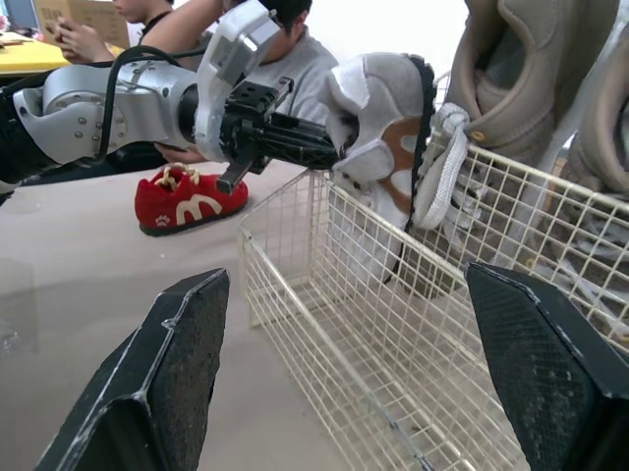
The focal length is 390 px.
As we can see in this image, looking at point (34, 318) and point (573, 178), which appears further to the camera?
point (34, 318)

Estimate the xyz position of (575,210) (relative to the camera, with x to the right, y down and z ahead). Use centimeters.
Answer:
(13.9, -1.5, 20.2)

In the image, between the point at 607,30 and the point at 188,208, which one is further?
the point at 188,208

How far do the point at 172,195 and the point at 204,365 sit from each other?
41.7 cm

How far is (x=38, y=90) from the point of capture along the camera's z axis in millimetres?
281

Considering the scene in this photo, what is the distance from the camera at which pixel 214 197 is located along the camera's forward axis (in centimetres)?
49.4

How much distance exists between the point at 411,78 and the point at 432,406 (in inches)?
8.76

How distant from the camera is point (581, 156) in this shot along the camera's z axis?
19.6cm

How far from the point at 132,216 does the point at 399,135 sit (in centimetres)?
39.2

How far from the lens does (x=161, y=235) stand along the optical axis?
0.460 meters

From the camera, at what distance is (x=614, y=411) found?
0.056m

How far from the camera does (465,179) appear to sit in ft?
0.815

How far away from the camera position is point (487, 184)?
247 mm

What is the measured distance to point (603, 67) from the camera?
199 millimetres

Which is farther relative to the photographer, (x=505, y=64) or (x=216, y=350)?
(x=505, y=64)

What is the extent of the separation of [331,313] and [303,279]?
0.173ft

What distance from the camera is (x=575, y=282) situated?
0.211 m

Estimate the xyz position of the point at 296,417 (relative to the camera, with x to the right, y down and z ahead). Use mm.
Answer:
(-13, 125, 265)

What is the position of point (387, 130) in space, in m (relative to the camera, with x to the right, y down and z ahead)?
(0.044, -0.065, 0.230)

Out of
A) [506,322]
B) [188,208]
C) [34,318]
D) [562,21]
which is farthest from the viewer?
[188,208]

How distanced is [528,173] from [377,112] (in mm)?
94

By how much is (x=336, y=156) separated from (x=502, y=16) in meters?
0.126

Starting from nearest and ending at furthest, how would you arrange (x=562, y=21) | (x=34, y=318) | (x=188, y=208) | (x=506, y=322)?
(x=506, y=322) → (x=562, y=21) → (x=34, y=318) → (x=188, y=208)
